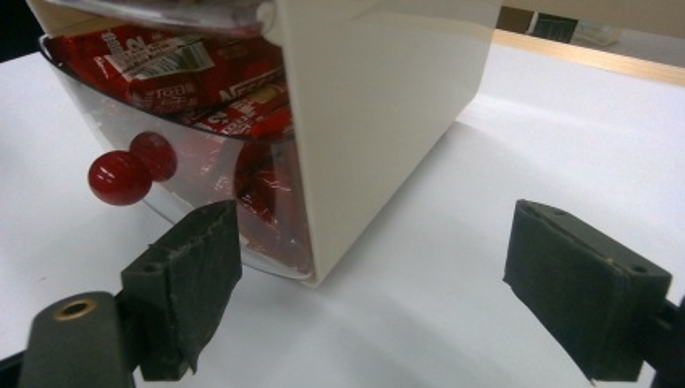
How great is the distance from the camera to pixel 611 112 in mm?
225

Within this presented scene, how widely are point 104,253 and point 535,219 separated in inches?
6.83

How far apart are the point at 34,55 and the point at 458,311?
0.406m

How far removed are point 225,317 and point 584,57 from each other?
356mm

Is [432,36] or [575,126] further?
[575,126]

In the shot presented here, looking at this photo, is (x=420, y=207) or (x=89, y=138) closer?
(x=420, y=207)

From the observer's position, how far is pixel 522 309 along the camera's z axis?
0.134m

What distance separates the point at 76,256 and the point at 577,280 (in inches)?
7.47

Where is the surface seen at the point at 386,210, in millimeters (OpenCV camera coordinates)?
(22, 8, 171)

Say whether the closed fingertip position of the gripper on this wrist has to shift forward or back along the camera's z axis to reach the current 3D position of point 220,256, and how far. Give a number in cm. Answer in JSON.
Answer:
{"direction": "back", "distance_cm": 3.3}

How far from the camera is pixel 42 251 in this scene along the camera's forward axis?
16.1 centimetres

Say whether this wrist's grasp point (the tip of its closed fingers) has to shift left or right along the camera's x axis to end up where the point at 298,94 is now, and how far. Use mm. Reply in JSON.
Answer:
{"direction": "left", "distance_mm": 18}

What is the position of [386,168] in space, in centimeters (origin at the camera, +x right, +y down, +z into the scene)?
(1.7, -0.9, 13.2)

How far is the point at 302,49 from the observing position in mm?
68

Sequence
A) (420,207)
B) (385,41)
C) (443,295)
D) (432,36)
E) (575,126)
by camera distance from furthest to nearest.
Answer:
(575,126), (420,207), (443,295), (432,36), (385,41)

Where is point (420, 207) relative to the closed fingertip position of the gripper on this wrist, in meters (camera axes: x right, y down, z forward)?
(0.030, 0.000, 0.059)

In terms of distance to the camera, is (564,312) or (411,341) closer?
(564,312)

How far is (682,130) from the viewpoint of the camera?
0.211 meters

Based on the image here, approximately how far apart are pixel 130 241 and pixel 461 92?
0.580 ft

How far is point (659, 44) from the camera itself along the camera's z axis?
69.80 inches

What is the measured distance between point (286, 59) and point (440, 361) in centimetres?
11.0

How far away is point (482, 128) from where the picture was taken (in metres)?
0.217

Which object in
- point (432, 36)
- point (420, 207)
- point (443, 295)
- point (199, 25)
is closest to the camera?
point (199, 25)

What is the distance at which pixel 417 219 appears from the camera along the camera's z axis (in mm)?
167

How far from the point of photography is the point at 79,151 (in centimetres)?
21.5

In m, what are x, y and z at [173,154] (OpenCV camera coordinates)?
(-0.056, -0.013, 0.117)

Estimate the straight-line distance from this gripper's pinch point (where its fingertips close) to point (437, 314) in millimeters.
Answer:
52
